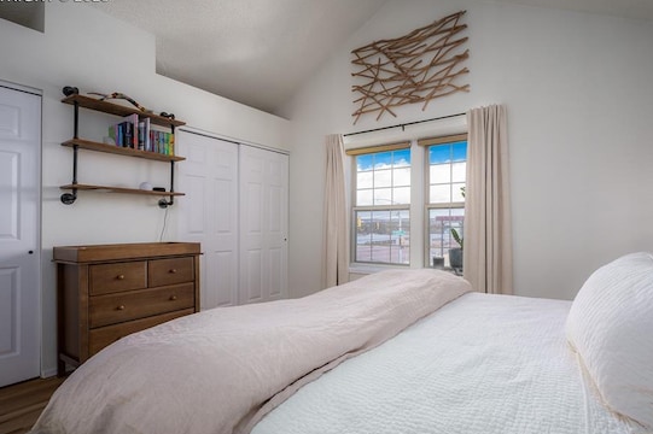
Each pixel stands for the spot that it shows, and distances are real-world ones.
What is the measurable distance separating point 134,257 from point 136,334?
166cm

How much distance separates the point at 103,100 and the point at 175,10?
39.8 inches

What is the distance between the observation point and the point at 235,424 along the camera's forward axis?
0.73 meters

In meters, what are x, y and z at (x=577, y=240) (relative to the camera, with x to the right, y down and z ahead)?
(1.98, 0.19, 2.64)

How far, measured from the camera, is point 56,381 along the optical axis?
2540 mm

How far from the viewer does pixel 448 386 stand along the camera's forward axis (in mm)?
843

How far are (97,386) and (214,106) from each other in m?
3.27

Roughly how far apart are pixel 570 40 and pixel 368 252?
2.75 m

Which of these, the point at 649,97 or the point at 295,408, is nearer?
the point at 295,408

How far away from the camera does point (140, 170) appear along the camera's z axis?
3142mm

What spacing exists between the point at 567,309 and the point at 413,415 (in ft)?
4.26

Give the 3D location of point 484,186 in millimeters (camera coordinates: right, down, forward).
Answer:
(1407, -273, 3025)

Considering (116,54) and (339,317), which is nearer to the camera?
(339,317)

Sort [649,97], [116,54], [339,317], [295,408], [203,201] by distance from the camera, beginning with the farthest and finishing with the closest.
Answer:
[203,201] → [116,54] → [649,97] → [339,317] → [295,408]

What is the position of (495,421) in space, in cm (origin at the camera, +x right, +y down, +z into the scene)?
(34, 41, 69)

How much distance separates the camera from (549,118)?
2776mm

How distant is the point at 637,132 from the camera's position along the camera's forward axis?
2407mm

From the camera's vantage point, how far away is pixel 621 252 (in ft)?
8.11

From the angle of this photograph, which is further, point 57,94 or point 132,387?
point 57,94

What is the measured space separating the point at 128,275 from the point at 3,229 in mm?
835

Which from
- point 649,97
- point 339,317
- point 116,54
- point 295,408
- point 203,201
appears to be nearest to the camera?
point 295,408

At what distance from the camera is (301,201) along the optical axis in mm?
4454

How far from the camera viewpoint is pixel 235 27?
341 centimetres
